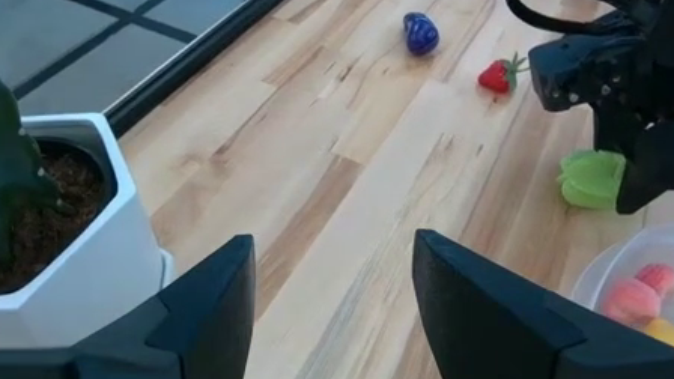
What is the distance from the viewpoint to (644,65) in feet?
1.056

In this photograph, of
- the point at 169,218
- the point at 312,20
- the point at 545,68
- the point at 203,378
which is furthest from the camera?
the point at 312,20

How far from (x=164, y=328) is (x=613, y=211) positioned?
453mm

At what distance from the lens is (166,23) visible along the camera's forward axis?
2.164 meters

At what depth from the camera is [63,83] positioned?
186.2 centimetres

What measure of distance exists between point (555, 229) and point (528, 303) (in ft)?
1.247

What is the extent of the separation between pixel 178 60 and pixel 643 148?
44.0 centimetres

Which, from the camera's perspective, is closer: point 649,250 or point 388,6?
point 649,250

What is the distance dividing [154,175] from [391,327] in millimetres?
249

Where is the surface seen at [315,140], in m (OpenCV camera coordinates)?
(-0.023, -0.048, 0.476)

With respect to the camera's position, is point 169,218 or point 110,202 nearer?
point 110,202

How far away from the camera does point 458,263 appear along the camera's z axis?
0.089 metres

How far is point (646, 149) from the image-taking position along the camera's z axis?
0.339 metres

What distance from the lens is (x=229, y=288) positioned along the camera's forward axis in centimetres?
7.8

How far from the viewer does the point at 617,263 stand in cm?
37.1

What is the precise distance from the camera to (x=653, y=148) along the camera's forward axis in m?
0.328

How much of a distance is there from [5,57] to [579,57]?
2.336 metres

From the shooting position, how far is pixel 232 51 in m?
0.565

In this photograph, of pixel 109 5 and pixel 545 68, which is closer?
pixel 545 68

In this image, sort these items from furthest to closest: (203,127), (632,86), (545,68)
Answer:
(203,127) → (545,68) → (632,86)

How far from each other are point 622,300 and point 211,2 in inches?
91.69

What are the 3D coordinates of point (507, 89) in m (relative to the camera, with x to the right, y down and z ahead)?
(0.179, -0.107, 0.533)

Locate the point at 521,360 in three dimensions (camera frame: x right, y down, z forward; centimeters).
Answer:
(2.4, 2.3, 6.8)
